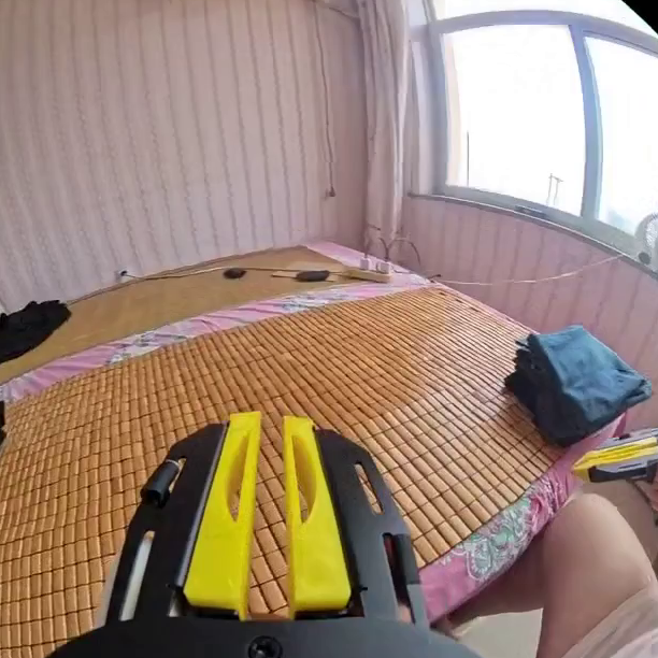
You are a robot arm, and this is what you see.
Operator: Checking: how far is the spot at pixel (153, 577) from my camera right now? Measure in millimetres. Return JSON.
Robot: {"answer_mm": 43}
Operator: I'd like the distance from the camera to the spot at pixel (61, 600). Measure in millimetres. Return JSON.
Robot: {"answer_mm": 194}
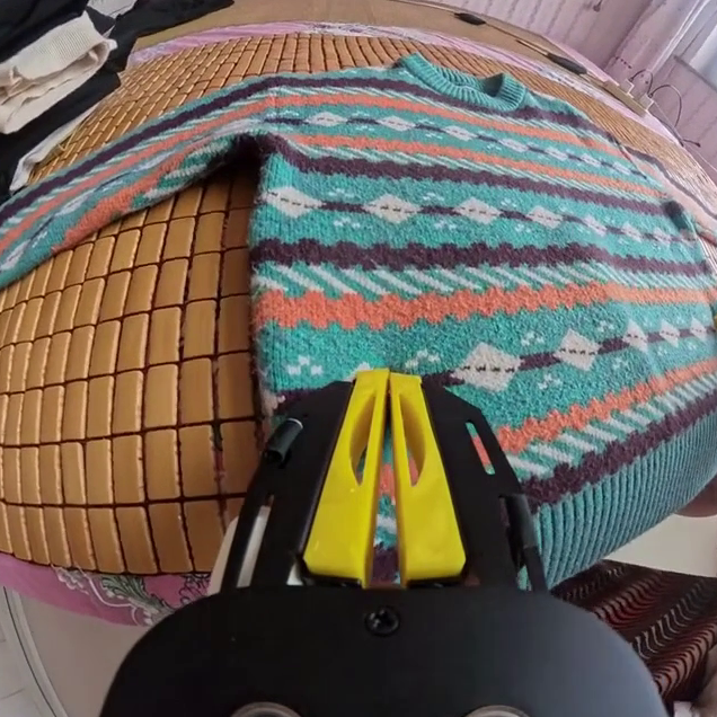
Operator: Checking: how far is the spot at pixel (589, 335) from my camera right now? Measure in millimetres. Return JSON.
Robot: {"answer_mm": 205}
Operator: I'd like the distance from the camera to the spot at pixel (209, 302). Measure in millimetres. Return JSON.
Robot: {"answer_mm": 203}
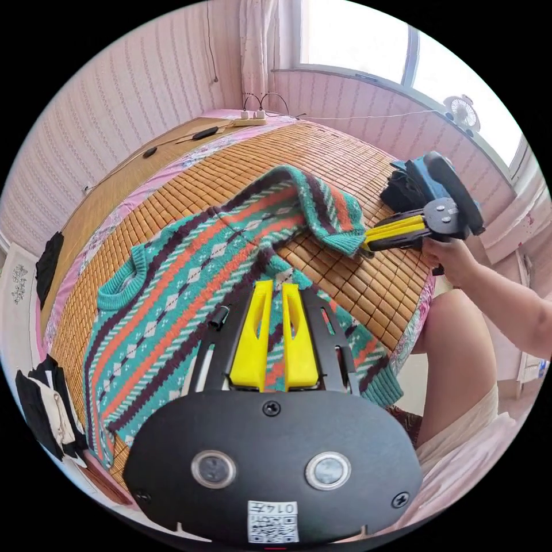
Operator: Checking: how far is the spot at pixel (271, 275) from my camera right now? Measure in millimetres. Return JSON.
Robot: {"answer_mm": 293}
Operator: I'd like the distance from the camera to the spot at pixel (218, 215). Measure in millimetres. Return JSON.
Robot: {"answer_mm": 357}
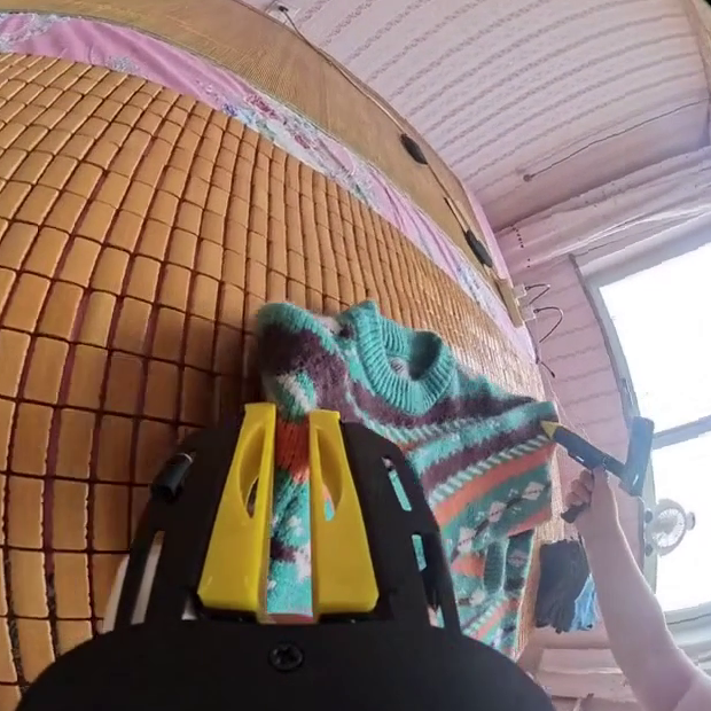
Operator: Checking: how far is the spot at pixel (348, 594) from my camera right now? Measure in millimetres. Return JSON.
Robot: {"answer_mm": 56}
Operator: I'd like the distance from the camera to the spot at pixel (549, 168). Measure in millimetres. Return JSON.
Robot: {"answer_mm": 1518}
